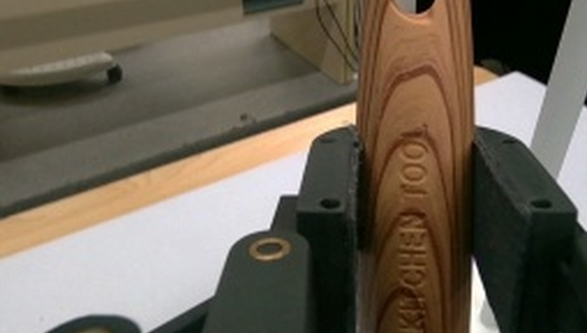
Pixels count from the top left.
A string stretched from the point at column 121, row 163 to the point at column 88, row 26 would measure 0.4 metres.
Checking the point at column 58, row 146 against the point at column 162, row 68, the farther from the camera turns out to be the point at column 162, row 68.
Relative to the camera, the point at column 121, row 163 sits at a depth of 1.6 metres.
